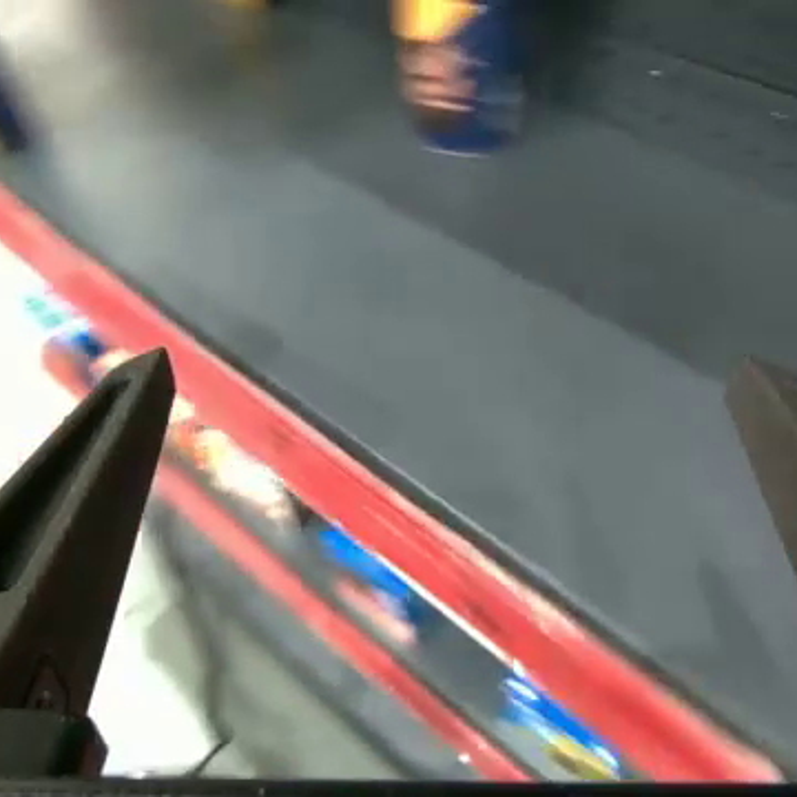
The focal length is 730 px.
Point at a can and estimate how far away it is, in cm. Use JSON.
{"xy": [459, 43], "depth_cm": 40.7}
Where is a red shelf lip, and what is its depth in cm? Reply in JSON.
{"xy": [680, 749], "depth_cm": 28.1}
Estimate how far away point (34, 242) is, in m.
0.434
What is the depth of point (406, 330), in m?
0.378
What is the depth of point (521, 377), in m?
0.357
